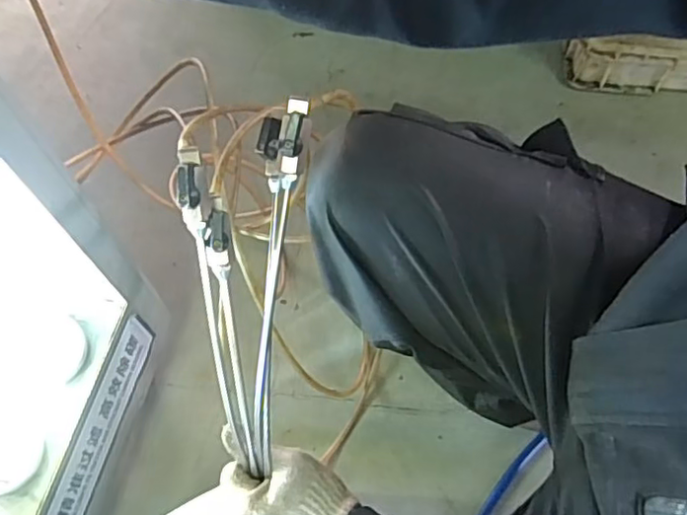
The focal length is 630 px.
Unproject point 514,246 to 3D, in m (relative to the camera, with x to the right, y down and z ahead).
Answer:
(0.130, -0.009, 0.479)

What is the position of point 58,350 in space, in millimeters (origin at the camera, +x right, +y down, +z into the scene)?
(-316, 103, 700)

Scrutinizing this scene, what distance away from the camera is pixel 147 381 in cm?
83.5

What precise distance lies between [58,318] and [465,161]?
1.626 feet

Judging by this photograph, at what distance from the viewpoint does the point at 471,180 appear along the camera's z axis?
49.0 cm

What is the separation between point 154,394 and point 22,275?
10.85 inches

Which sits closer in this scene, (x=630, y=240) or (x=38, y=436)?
(x=630, y=240)

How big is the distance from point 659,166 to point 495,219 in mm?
755

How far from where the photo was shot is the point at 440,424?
89.1 cm

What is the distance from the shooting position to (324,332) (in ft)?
3.12

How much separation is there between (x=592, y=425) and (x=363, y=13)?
0.31 meters

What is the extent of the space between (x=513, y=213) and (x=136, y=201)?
2.490 feet

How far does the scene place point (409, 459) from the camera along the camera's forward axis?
871 millimetres

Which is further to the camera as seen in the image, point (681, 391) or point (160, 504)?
point (160, 504)

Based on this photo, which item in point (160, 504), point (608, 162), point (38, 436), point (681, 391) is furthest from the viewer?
point (608, 162)

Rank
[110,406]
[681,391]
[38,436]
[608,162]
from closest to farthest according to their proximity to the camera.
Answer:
1. [681,391]
2. [38,436]
3. [110,406]
4. [608,162]

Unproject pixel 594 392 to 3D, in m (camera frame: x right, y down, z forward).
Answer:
(0.167, 0.090, 0.420)

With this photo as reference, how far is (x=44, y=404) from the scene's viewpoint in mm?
665

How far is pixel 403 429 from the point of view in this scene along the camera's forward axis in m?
0.89

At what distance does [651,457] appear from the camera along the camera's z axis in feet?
1.21

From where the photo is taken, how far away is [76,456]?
2.253ft

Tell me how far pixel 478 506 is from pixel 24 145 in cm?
69.5

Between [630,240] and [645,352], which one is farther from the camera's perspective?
[630,240]
